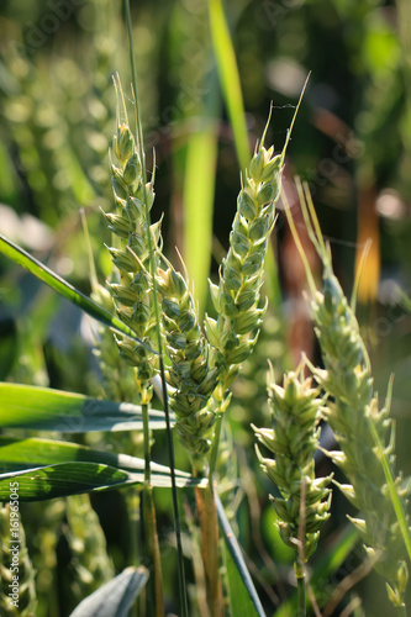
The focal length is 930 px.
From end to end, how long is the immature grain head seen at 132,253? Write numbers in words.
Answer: nine centimetres
